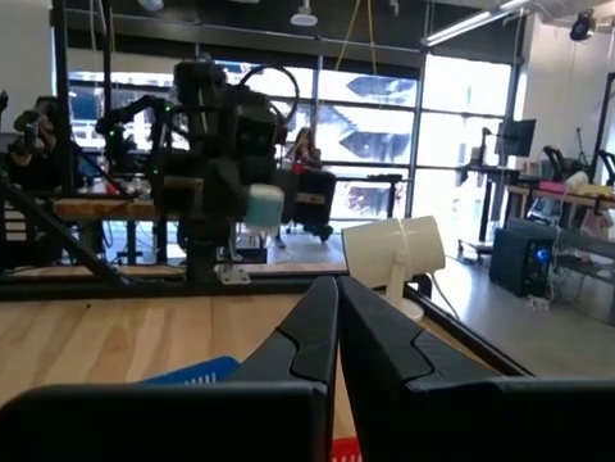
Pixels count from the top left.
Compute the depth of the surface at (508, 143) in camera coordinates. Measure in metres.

3.910 metres

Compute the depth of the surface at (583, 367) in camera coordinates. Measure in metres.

2.284 metres

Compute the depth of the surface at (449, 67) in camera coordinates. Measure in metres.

4.422 metres

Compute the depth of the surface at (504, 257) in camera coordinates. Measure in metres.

3.493 metres

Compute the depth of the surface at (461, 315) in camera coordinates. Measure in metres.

2.900 metres

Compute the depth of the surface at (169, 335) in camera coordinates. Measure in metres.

0.576 metres

